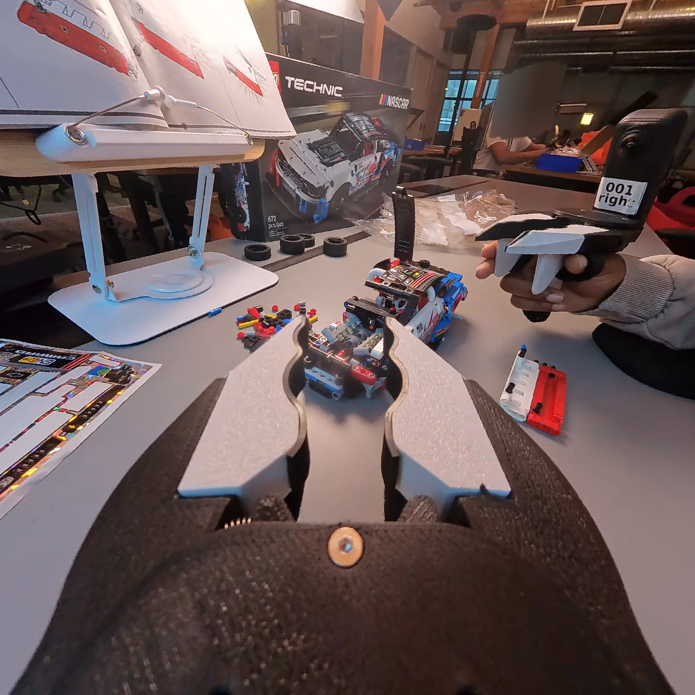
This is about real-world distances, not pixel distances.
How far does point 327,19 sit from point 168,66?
37.4 centimetres

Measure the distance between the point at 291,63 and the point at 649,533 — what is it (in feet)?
2.16

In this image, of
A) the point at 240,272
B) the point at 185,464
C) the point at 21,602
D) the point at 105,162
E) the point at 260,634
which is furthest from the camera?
the point at 240,272

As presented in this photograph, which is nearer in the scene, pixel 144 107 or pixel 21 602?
pixel 21 602

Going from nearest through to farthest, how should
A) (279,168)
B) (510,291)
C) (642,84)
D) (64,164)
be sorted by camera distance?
(64,164), (510,291), (279,168), (642,84)

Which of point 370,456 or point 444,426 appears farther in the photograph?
point 370,456

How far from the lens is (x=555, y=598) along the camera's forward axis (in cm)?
4.5

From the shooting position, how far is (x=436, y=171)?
3.40m

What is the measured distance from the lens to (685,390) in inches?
11.17

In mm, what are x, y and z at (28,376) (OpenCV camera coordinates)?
(-257, 23, 235)

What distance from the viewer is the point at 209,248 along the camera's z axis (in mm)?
501

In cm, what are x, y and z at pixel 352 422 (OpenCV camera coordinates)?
(0.4, 5.9, 23.0)

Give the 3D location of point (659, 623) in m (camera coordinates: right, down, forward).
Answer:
(0.155, 0.137, 0.145)

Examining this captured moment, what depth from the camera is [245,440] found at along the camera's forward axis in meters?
0.07

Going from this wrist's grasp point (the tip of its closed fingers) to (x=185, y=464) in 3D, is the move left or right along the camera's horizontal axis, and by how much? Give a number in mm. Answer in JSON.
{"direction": "left", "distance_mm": 38}

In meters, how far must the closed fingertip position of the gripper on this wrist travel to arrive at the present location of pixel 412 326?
0.12

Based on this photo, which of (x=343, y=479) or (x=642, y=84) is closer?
(x=343, y=479)

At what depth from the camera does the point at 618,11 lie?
14.372 ft

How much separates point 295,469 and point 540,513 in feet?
0.18

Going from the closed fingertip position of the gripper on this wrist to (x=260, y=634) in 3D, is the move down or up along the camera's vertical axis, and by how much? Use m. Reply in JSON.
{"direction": "down", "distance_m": 0.055}

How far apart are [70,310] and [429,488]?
1.334 feet

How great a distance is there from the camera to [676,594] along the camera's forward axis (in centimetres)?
15.5

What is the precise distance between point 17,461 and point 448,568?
259 mm

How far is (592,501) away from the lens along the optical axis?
19.4cm

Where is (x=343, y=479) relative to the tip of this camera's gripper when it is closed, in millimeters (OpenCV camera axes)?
(-3, 101, 39)

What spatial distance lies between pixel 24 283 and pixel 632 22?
776.7 centimetres

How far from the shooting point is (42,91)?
184mm
